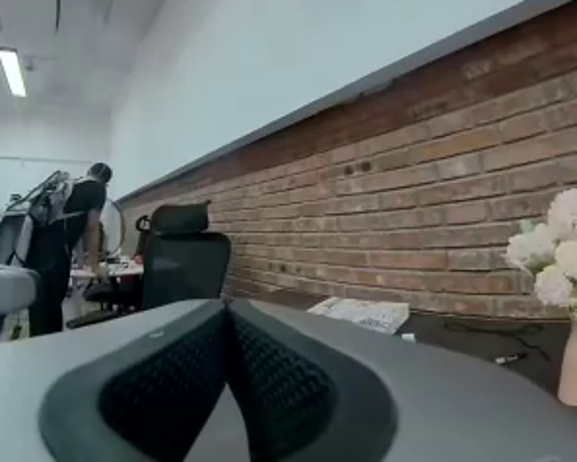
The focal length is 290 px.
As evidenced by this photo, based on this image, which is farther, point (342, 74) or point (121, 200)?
point (121, 200)

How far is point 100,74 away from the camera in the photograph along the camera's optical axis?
3069 mm

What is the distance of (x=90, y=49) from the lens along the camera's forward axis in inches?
98.10

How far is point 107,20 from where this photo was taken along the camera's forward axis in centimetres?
210.7

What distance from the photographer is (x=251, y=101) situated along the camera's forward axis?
113.5 cm

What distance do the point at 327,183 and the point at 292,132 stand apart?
28.1 centimetres

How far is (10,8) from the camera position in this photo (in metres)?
1.25

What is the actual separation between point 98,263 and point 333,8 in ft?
6.56

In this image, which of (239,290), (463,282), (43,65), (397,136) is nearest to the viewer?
(463,282)

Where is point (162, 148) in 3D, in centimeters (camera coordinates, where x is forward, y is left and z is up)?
(207.8, 98.2, 62.1)

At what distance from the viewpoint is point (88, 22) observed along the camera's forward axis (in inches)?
80.94

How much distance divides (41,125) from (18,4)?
2798mm

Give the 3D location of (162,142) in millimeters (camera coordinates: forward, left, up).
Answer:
(2073, 984, 669)

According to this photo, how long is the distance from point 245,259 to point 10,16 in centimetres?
279.4

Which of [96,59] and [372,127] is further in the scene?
[96,59]

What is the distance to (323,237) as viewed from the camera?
1108mm

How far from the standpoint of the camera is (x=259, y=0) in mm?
1004

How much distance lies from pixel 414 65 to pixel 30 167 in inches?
202.32

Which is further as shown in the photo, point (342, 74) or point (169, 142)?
point (169, 142)

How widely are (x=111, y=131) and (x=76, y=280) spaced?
11.087 feet

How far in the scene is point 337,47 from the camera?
0.77 meters

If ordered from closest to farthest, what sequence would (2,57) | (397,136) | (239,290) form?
(397,136) < (239,290) < (2,57)

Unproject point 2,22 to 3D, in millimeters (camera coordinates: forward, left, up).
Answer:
(1349, 2438, 1675)
